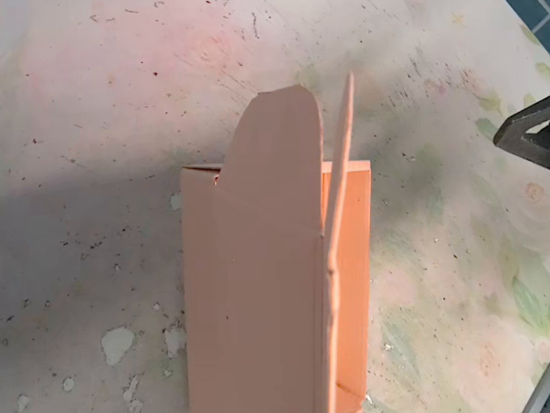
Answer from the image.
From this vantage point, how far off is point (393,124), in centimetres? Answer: 44.2 centimetres, roughly.
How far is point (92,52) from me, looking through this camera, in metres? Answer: Looks like 0.371 metres.
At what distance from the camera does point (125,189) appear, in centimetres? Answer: About 33.6 centimetres from the camera.
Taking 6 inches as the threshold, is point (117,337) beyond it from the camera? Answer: yep
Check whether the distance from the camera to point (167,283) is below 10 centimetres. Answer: nope
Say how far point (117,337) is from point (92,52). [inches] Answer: About 8.3 inches.
